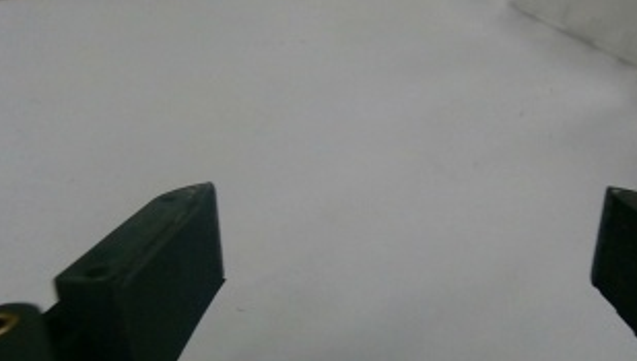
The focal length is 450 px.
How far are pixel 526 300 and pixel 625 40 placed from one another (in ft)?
0.70

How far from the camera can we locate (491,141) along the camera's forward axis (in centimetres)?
23.5

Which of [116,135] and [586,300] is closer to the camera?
[586,300]

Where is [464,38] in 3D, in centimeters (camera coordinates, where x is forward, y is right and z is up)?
(31.0, 10.4, 10.1)

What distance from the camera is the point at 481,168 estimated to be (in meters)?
0.22

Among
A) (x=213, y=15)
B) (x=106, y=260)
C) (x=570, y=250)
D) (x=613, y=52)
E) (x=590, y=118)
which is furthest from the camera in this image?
(x=213, y=15)

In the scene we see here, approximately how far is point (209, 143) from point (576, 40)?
0.26 m

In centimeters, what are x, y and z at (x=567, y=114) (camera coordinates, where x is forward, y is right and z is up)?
(24.8, 14.6, 3.9)

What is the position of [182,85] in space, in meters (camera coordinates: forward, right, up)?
(0.282, -0.082, 0.058)

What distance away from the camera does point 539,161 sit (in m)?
0.22

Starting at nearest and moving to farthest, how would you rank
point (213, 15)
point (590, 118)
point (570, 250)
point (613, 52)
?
point (570, 250) → point (590, 118) → point (613, 52) → point (213, 15)

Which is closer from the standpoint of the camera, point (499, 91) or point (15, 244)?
point (15, 244)

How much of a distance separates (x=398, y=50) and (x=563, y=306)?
7.75 inches

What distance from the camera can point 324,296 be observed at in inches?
6.97

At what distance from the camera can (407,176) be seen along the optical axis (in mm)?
219

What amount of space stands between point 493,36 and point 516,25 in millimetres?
25

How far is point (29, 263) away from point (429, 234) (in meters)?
0.17

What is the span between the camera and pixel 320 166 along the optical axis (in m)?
0.23

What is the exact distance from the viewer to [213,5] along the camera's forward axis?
35.7 centimetres

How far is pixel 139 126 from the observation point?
256mm

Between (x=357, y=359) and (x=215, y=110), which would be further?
(x=215, y=110)

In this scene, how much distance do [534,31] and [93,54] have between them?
12.12 inches

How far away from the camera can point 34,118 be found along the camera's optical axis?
0.27 meters
